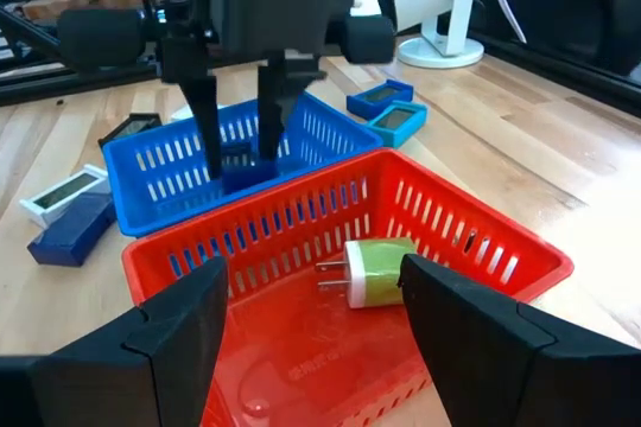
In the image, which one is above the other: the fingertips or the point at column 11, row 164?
the point at column 11, row 164

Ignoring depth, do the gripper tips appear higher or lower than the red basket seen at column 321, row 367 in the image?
higher

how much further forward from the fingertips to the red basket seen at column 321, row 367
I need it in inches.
2.0 inches

